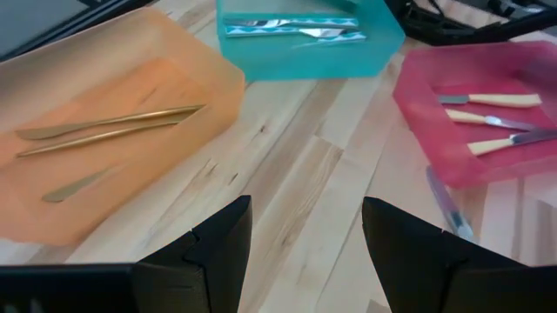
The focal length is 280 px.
Where does the utensil @ (43, 133) sit, left or right, with respect to the gripper?
(1) right
(2) left
(2)
Work out how far the utensil @ (43, 133) is from the camera's viewpoint.
(1) 1.4 inches
(2) 6.0 inches
(3) 2.9 inches
(4) 12.4 inches
(4)
